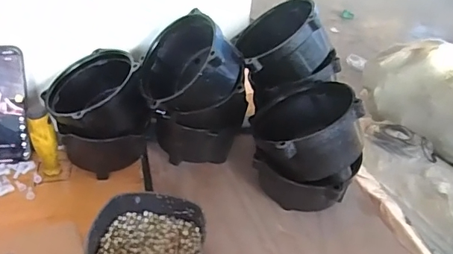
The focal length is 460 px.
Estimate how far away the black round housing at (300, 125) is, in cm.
55.7
